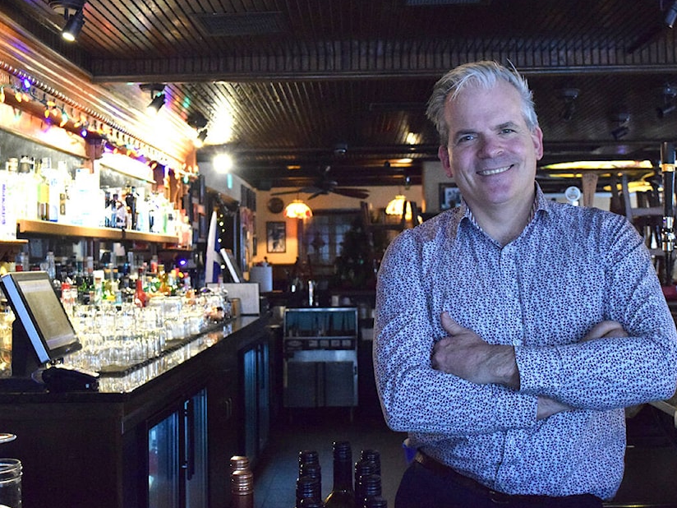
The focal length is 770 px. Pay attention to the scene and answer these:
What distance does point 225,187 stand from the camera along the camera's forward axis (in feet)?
39.3

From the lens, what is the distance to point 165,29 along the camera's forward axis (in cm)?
476

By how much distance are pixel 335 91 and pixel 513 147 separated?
17.1 feet

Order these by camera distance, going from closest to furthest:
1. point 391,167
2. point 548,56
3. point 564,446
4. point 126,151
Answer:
point 564,446 < point 548,56 < point 126,151 < point 391,167

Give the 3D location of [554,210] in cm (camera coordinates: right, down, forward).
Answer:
(52, -11, 185)

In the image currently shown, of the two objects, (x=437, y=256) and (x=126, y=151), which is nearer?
(x=437, y=256)

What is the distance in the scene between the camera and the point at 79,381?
8.85 ft

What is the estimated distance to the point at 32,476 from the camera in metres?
2.69

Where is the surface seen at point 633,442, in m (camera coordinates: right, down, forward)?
(2.01, 1.28, 5.20)

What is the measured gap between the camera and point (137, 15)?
4.47 meters

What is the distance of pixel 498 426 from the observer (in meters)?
1.60

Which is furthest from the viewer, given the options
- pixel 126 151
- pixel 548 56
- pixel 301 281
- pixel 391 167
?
pixel 391 167

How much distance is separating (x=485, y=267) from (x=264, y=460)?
200 inches

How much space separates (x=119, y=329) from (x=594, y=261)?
98.7 inches

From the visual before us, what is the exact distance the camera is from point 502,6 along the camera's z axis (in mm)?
4489

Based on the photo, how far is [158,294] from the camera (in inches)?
223

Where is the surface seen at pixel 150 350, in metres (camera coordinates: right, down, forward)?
(-0.91, 0.47, 3.75)

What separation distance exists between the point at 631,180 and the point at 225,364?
11411mm

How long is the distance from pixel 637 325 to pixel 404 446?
0.65 metres

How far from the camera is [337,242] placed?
17317 millimetres

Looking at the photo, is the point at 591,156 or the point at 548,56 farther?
the point at 591,156

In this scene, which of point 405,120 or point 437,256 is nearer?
point 437,256

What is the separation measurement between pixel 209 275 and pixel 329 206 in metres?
9.81
